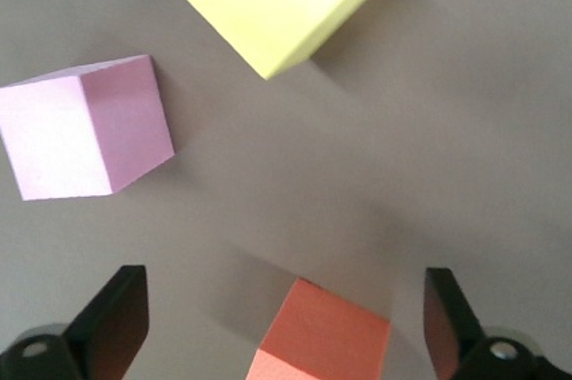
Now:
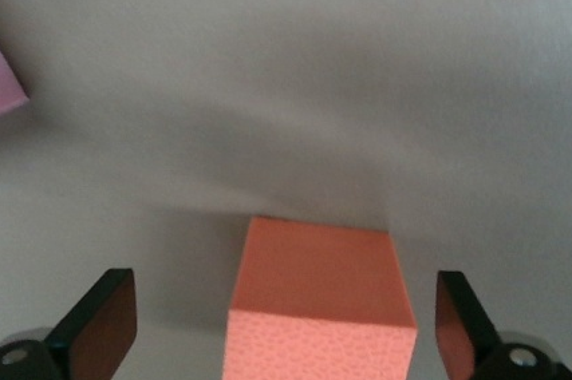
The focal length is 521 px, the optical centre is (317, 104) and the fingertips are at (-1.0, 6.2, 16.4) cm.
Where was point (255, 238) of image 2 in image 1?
[293, 296]
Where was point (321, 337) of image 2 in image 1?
out of view
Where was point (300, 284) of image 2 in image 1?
[309, 343]
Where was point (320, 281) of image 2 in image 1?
[323, 346]
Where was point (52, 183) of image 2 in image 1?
[177, 210]
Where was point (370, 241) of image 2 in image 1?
[372, 325]
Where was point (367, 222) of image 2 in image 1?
[376, 309]
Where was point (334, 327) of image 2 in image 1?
out of view
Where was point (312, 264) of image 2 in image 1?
[324, 330]
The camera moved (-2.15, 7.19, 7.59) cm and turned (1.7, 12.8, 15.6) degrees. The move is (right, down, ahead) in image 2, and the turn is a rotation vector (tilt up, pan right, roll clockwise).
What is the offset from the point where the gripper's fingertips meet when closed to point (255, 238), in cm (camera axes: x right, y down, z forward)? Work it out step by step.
Same point in image 1: (293, 296)
Lens distortion: small
Corrected for the turn = (293, 296) rotated by (-1.7, -12.8, -15.6) degrees = (231, 334)
Parallax in y = 334 - 238 = 96 px
Pixels from centre = 334 - 104 = 230 px
Depth = (focal length * move down - pixels from centre * move ahead) / parallax = (521 * 7.19 - 230 * 7.59) / 96 = (3745.99 - 1745.7) / 96 = 2000.29 / 96 = 20.8 cm
Right of the camera = (x - centre x) * depth / focal length = (255 - 317) * 20.8 / 521 = -2.5 cm
Down from the camera = (y - centre y) * depth / focal length = (238 - 104) * 20.8 / 521 = 5.3 cm
From the fingertips = (right, down, depth) - fingertips = (-2.5, 5.3, 20.8) - (-1.0, 6.2, 16.4) = (-1.5, -0.9, 4.4) cm
If I closed now, would that point be between the fingertips? no
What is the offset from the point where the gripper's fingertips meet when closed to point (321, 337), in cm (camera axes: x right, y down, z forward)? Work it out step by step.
Same point in image 1: out of view, so can't triangulate
Depth ~ 16.4 cm
Right of the camera = (x - centre x) * depth / focal length = (321 - 317) * 16.4 / 521 = 0.1 cm
Down from the camera = (y - centre y) * depth / focal length = (337 - 104) * 16.4 / 521 = 7.3 cm
From the fingertips = (right, down, depth) - fingertips = (0.1, 7.3, 16.4) - (-1.0, 6.2, 16.4) = (1.1, 1.1, 0.0) cm
If I closed now, would that point be between the fingertips? maybe
